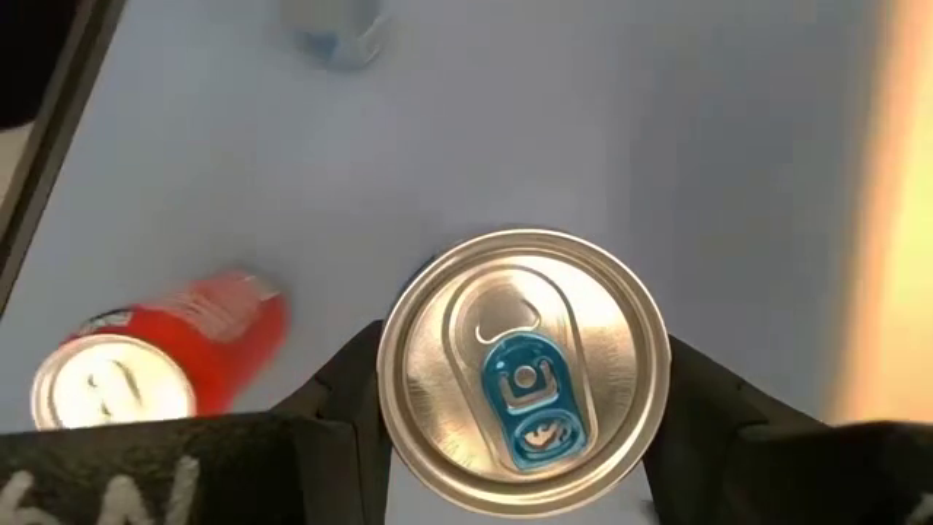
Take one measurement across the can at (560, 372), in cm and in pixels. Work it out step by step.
Actual size ≈ 5.0 cm
Edge pixels: (379, 372), (668, 372)
Size in the image = 668 - 379 = 289 px
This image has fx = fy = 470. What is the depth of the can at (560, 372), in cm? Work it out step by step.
Depth = focal length · actual size / size in the image = 470 · 5.0 / 289 = 8.1 cm
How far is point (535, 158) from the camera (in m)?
0.30
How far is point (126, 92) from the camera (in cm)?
26.0
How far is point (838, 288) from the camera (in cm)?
33.8
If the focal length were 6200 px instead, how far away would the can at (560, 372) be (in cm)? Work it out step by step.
Depth = focal length · actual size / size in the image = 6200 · 5.0 / 289 = 107.3 cm
